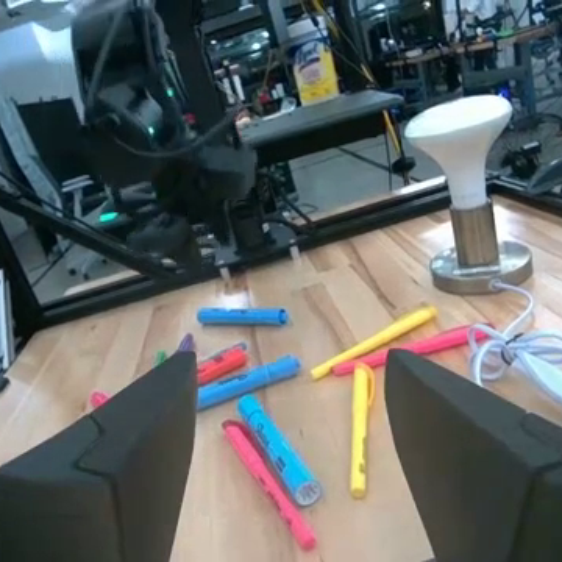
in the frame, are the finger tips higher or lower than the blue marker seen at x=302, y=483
higher
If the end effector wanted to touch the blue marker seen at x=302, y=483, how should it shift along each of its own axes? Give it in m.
right 0.023 m, down 0.168 m, forward 0.152 m
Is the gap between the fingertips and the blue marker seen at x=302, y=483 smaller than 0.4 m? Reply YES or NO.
YES
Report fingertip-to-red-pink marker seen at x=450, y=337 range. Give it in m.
approx 0.352 m
